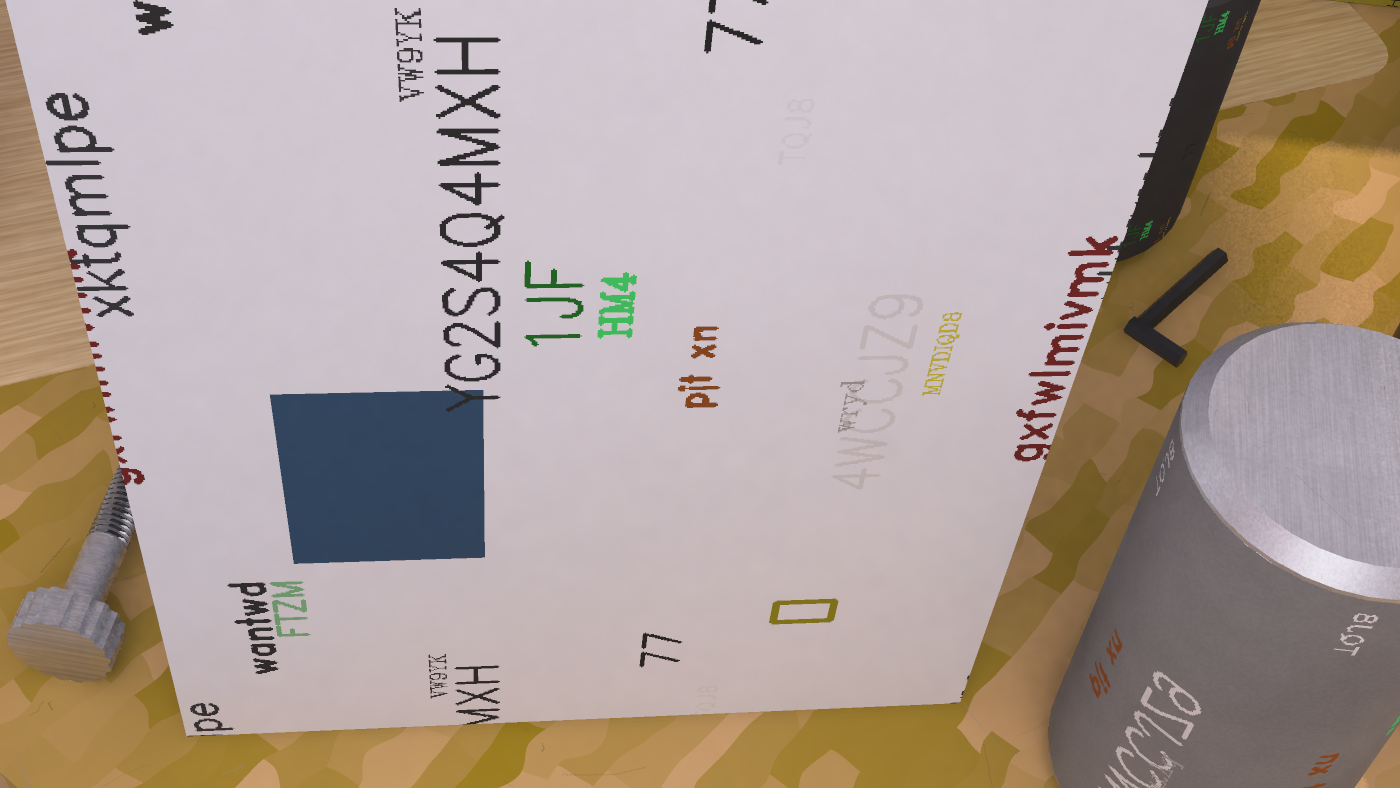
Input: What's the z-distance of the bolt at pixel x=79, y=611 from the camera?
Output: The depth is 423 millimeters.
Input: What's the distance to the spot at pixel x=207, y=329 from the camera position?
Output: The spot at pixel x=207, y=329 sits about 328 millimeters away.
Input: dist the bolt at pixel x=79, y=611 to the spot at pixel x=207, y=329?
Output: 124 millimeters or so.
Input: Between the spot at pixel x=194, y=657 and the hex key at pixel x=1170, y=303, how far is it?
Output: About 285 millimeters.
Input: Estimate depth: the spot at pixel x=194, y=657.
Output: It's roughly 405 millimeters from the lens.
Input: I'd like to know which is nearer the camera: the hex key at pixel x=1170, y=303 or the spot at pixel x=513, y=438.
Output: Going with the spot at pixel x=513, y=438.
Input: Please verify whether the lens is less than 200 millimeters from the spot at pixel x=1369, y=343.
Output: no
